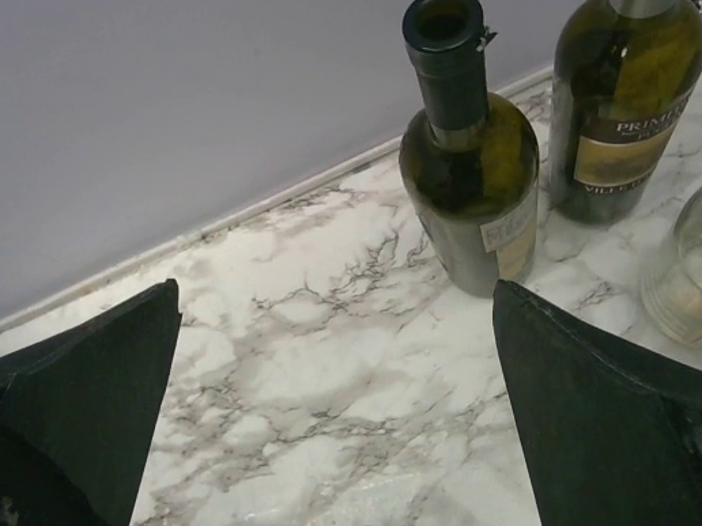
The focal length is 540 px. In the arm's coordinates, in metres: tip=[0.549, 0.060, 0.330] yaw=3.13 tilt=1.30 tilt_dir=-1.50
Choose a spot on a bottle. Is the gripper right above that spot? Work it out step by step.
Bottle: pixel (470, 147)
Spot straight below the gripper: (470, 403)
Error right in the image ≈ 0.036 m
Error up in the image ≈ 0.092 m
Image right, in the arm's axes = (cos(yaw), sin(yaw)) = (cos(3.13), sin(3.13)) = (-1.000, 0.012)
Image up, in the arm's axes = (-sin(yaw), cos(yaw)) = (-0.012, -1.000)
Move = error right * image right + error up * image up = 0.036 * (-1.000, 0.012) + 0.092 * (-0.012, -1.000) = (-0.037, -0.092) m
Target = tip + move = (0.549, 0.060) + (-0.037, -0.092) = (0.512, -0.032) m
Distance to move = sqrt((-0.037)^2 + (-0.092)^2) = 0.099 m
Lined up (within 0.02 m)? 0.099 >= 0.02, so no
